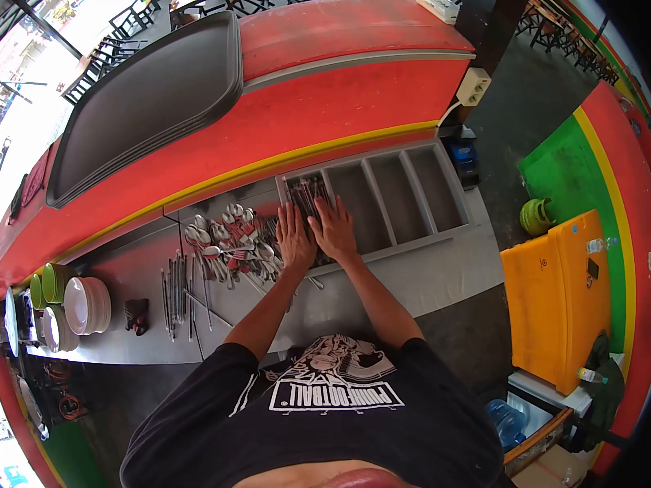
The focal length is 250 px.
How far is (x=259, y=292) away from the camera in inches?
27.29

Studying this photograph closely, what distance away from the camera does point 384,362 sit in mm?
390

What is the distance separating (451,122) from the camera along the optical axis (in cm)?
64.1

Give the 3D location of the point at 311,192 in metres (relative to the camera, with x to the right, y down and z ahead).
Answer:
(-0.035, -0.136, 0.647)

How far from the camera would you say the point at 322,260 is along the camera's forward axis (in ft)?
2.01

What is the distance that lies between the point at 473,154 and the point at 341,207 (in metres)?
0.46

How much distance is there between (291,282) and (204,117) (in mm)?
364

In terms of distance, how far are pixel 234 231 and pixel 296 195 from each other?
0.679 feet

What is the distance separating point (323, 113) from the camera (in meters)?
0.51

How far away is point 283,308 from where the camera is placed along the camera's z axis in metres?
0.49

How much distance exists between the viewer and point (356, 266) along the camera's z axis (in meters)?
0.54

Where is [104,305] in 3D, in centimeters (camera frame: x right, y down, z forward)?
(-82.0, 23.8, 63.9)

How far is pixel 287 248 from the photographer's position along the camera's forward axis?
1.904 ft

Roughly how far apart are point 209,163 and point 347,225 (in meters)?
0.39

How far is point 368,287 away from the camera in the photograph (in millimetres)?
511

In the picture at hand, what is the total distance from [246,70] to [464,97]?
0.51 metres

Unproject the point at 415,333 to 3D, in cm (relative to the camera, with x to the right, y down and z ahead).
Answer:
(16.9, 16.4, 41.9)
